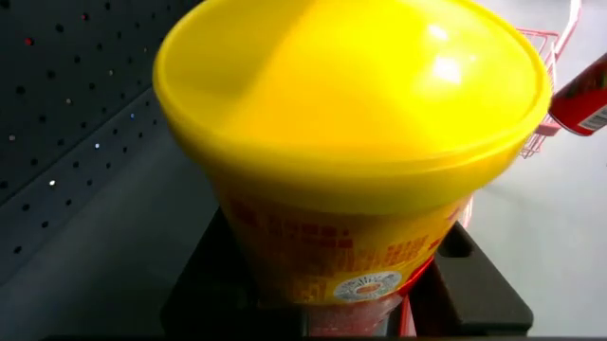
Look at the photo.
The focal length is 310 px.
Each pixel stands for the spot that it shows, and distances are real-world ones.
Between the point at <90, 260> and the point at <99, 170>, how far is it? ~8.8 cm
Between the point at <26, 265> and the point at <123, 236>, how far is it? ~7.3 cm
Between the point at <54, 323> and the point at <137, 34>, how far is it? ~26.9 cm
